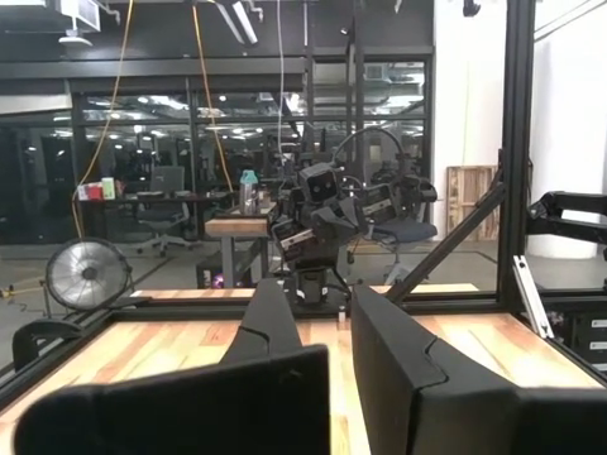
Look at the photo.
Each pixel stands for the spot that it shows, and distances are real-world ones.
Judging from the image, how far is the spot at pixel (383, 33) from the spot at pixel (304, 130)? A rough figure will do.
Answer:
1.4 m
Identify whichever of the spot at pixel (487, 103) and the spot at pixel (581, 158) lies farther from the camera.
Answer:
the spot at pixel (487, 103)
Between the spot at pixel (383, 33) and the spot at pixel (581, 37), which is further from where the shot was taken?
Answer:
the spot at pixel (383, 33)
Which one is deeper in the image, the spot at pixel (411, 277) or the spot at pixel (577, 96)?
Answer:
the spot at pixel (577, 96)
How far is the spot at pixel (304, 130) from me, looking through this camera? A rough figure will do.
Answer:
4.4 m
